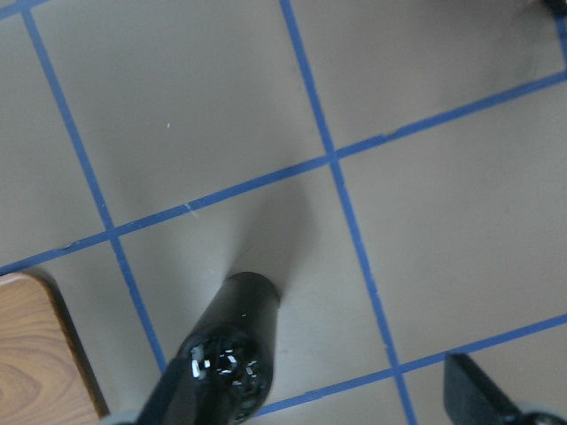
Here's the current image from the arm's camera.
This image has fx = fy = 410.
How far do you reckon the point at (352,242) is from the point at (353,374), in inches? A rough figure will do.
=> 6
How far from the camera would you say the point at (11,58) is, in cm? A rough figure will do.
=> 40
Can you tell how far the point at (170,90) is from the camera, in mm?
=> 404
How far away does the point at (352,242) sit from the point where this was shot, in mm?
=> 421
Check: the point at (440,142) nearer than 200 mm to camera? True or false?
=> false
